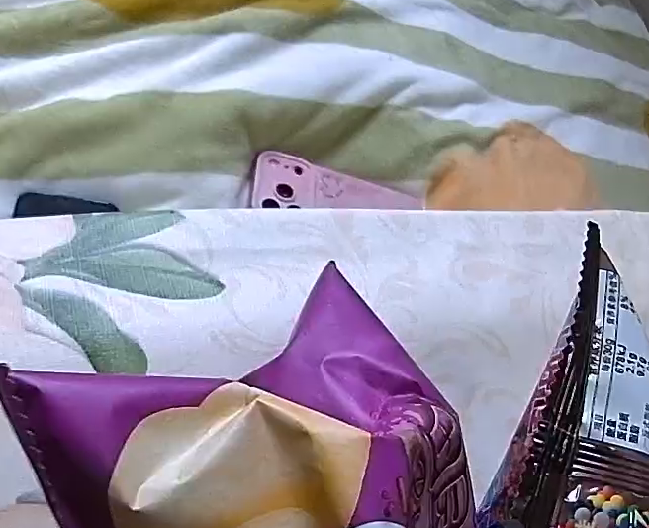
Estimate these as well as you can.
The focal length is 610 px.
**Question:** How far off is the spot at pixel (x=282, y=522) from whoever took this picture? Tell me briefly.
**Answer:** Maybe 0.094 metres.

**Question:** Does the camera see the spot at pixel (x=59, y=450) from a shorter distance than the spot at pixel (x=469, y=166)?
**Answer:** Yes.

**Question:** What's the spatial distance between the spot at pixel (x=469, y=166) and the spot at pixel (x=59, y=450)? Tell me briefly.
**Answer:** Around 0.520 metres, point to point.

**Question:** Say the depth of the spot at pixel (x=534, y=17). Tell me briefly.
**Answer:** Roughly 0.784 metres.

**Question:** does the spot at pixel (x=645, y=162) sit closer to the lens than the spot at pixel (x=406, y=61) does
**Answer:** No.

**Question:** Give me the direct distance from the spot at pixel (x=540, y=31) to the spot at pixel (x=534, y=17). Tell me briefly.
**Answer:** Around 0.029 metres.

